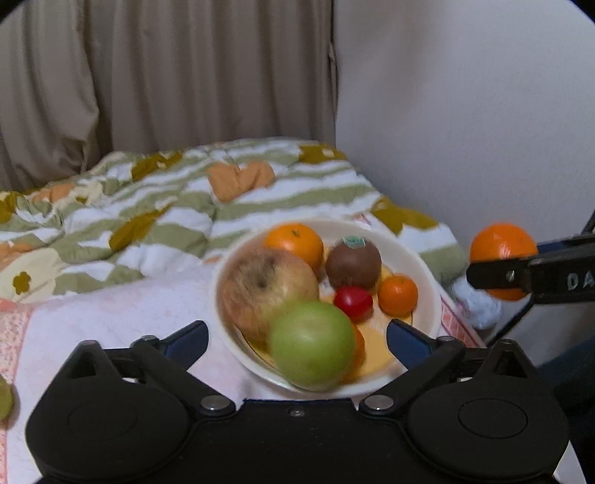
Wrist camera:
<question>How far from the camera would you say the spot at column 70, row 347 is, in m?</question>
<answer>It's about 0.197 metres away.</answer>
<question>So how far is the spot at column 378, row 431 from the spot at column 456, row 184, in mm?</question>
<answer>That's roughly 790 millimetres.</answer>
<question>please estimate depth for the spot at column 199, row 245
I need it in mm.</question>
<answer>The camera is 600 millimetres from the spot at column 199, row 245.</answer>
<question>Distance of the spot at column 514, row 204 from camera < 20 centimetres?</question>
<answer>no</answer>
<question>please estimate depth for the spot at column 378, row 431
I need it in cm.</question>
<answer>That's 5.2 centimetres.</answer>
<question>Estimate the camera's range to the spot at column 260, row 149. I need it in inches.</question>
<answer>I'd say 40.9 inches.</answer>
